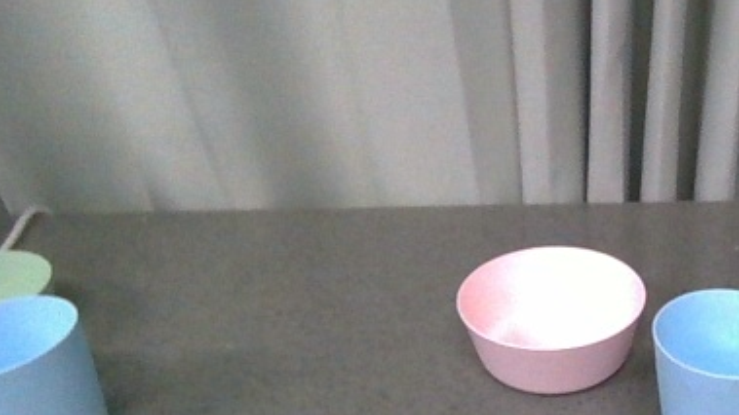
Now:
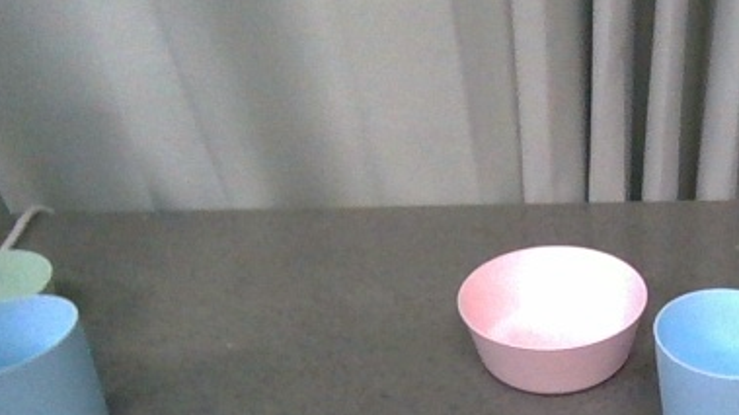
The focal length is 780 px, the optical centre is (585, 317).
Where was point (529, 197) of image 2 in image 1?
[528, 198]
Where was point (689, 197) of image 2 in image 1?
[687, 198]
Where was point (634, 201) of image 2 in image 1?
[633, 202]
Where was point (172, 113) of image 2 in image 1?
[171, 115]
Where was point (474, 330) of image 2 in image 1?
[473, 330]
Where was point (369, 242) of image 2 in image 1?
[368, 243]
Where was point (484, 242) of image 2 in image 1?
[483, 243]
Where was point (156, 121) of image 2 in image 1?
[156, 122]
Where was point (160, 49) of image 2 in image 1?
[159, 50]
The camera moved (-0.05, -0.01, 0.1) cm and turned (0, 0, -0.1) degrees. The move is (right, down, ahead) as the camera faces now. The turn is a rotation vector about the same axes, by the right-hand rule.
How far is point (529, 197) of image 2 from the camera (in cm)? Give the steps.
Same point in image 1: (528, 198)
Lens distortion: small
With the camera's turn undone = (528, 198) rotated by (0, 0, 0.1) degrees = (528, 198)
Disparity in x = 528 - 529 = -1 px, too small to triangulate
Depth by eye ~ 73.1 cm
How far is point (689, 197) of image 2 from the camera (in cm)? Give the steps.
Same point in image 1: (687, 198)
Lens distortion: small
With the camera's turn undone = (687, 198) rotated by (0, 0, 0.1) degrees = (687, 198)
Disparity in x = 687 - 689 = -2 px, too small to triangulate
Depth by eye ~ 74.4 cm
